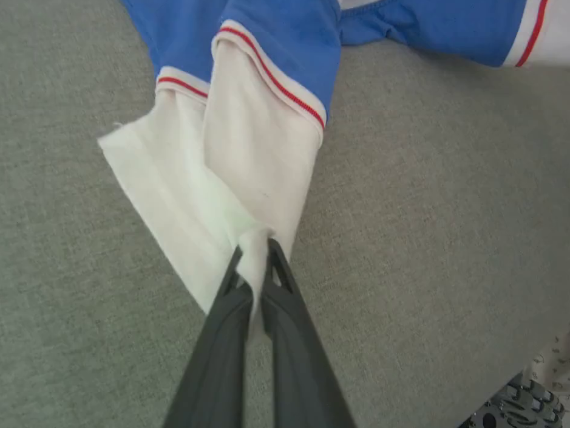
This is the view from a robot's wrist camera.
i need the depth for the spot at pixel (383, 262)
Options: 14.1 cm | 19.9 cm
19.9 cm
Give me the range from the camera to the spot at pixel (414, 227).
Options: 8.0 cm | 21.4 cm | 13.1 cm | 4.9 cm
21.4 cm
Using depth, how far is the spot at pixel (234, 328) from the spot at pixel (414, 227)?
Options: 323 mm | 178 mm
178 mm
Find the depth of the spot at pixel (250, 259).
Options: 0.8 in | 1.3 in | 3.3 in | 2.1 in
3.3 in
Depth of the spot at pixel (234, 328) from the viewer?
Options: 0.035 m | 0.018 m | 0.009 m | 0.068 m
0.068 m
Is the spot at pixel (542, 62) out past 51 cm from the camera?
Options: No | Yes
No
